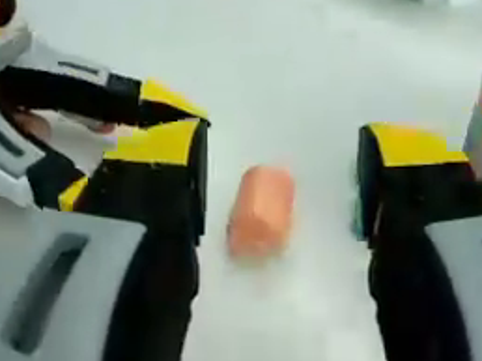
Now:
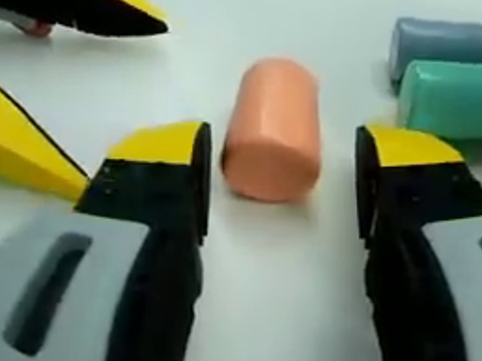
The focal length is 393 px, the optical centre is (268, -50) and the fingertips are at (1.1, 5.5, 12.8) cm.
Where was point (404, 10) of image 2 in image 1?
[385, 106]
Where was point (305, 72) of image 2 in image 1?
[290, 178]
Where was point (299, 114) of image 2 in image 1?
[281, 206]
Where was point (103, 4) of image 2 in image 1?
[160, 110]
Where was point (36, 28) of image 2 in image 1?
[102, 127]
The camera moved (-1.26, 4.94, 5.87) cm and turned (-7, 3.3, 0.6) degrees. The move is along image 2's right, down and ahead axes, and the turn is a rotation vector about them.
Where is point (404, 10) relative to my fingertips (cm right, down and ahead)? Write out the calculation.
Match in image 1: (385, 106)
Lens distortion: too large to triangulate
Estimated depth ≈ 24.3 cm
Right of the camera ≈ 8.8 cm
Down from the camera ≈ 3.9 cm
From the fingertips = (right, down, depth) - fingertips = (8.8, 3.9, 24.3) - (1.1, 5.5, 12.8) = (7.7, -1.6, 11.5) cm
Between the fingers? no
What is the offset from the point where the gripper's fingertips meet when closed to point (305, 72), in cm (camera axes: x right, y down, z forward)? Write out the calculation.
Match in image 1: (290, 178)
Lens distortion: too large to triangulate
Estimated depth ≈ 13.4 cm
Right of the camera = (x - centre x) · depth / focal length = (305 - 268) · 13.4 / 393 = 1.3 cm
Down from the camera = (y - centre y) · depth / focal length = (72 - (-50)) · 13.4 / 393 = 4.2 cm
From the fingertips = (right, down, depth) - fingertips = (1.3, 4.2, 13.4) - (1.1, 5.5, 12.8) = (0.2, -1.3, 0.6) cm
Between the fingers? maybe
